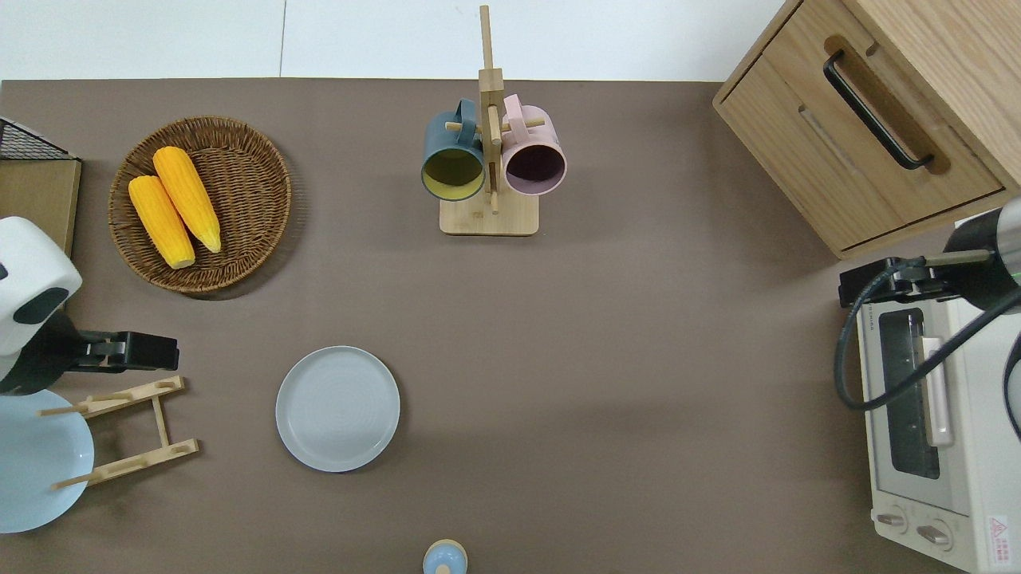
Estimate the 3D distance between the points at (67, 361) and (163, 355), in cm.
7.4
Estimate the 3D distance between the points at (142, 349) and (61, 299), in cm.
9.5
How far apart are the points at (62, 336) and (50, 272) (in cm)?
7.9
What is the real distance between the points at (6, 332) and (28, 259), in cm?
4.9
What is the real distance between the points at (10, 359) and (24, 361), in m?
0.022
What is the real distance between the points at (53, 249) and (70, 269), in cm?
2.0
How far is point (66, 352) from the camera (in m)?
0.421
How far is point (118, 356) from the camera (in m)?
0.442
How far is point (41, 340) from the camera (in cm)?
39.7
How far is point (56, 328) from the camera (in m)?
0.412
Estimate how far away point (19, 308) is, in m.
0.354
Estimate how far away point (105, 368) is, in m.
0.468
